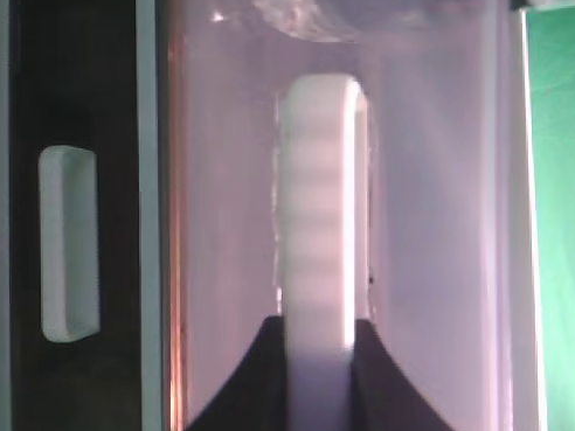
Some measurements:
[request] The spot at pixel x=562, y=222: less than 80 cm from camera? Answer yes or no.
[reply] Yes
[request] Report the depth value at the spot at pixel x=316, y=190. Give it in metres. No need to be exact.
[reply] 0.10 m
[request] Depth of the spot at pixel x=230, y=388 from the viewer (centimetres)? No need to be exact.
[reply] 9 cm
